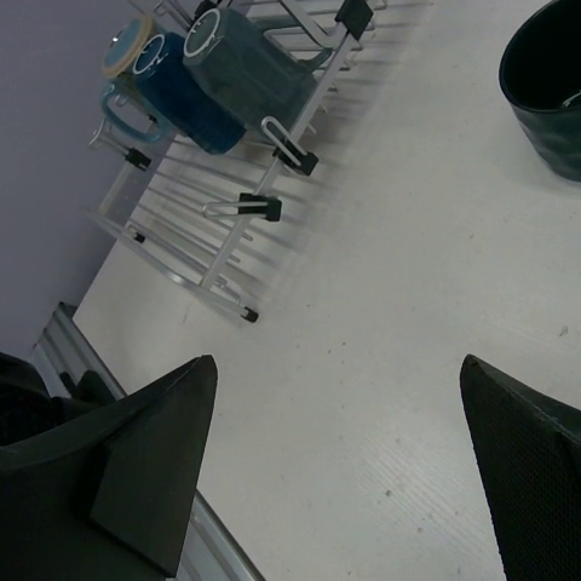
Aligning the TCP with the blue mug at (165, 81) requires a shift to the left.
Aligning the TCP with the dark green mug at (563, 57) requires a shift to the right.
